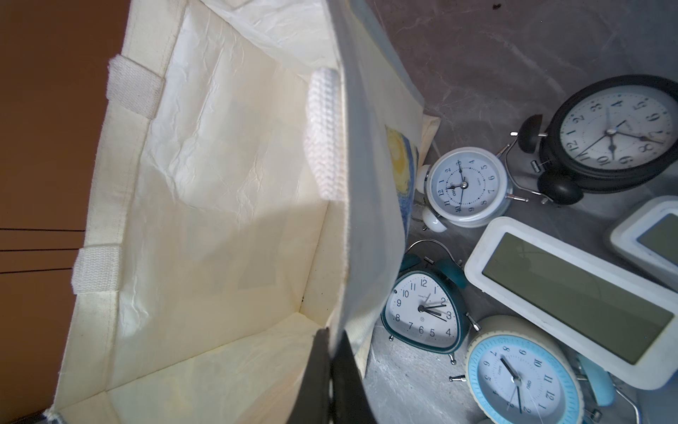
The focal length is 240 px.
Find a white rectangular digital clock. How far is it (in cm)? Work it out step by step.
Pixel: (606, 311)
Edges: (560, 340), (598, 258)
Size in the image = sqrt((598 - 560)^2 + (340 - 258)^2) = 90 px
Real size ≈ 7.0 cm
Distance = focal length * real size / size in the image = 240 * 7.0 / 90 = 18.7 cm
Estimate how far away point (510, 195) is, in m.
0.249
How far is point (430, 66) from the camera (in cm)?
33.8
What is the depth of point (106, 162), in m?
0.197
